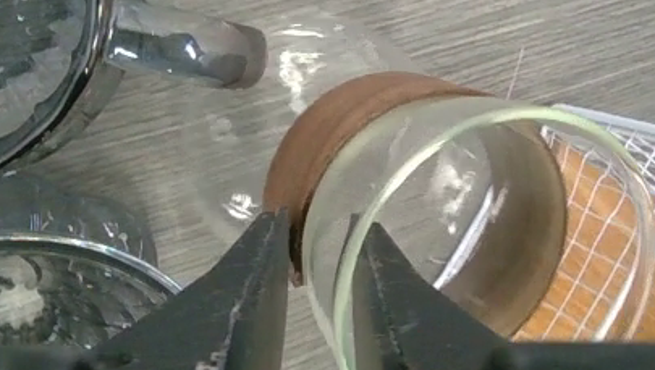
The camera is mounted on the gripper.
Operator: Less than 50 centimetres between the lens and point 107,217? Reply YES or NO.
Robot: YES
Operator: Which one is more distant from the lens: point 505,50 or point 133,241?
Robot: point 505,50
Operator: Tell me if point 384,290 is beyond 20 centimetres from the camera. Reply YES or NO.
Robot: NO
Operator: From the camera's point of view, is point 376,46 or point 101,252 farther away?
Robot: point 376,46
Operator: Estimate how far from the lens point 610,123 is. (Unit: cm)
Robot: about 27.0 centimetres
